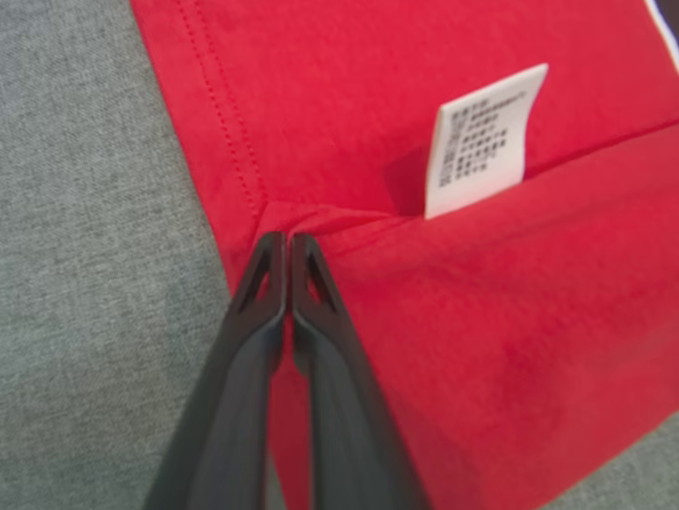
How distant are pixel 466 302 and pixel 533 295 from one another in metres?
0.018

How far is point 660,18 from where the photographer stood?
13.3 cm

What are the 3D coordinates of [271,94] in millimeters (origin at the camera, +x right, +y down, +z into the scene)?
(-18, -44, 117)

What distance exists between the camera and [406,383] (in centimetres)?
12.0

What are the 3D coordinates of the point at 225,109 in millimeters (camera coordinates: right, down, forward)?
(-31, -40, 114)

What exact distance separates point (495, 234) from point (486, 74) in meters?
0.045

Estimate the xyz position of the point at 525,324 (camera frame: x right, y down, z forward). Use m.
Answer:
(0.049, 0.018, 0.125)

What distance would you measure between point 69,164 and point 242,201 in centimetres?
4.8

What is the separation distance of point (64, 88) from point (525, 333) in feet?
0.467

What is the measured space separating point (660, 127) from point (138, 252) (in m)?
0.151

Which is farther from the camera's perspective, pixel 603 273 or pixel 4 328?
pixel 603 273

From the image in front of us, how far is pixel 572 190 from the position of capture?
126 millimetres

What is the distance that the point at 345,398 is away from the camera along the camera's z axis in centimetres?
6.7

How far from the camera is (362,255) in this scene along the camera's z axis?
0.116 meters

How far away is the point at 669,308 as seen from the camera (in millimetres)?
129

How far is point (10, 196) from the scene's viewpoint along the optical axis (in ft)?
0.341

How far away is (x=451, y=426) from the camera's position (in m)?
0.122

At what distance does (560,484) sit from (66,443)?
131 mm

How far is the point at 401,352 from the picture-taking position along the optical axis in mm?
120
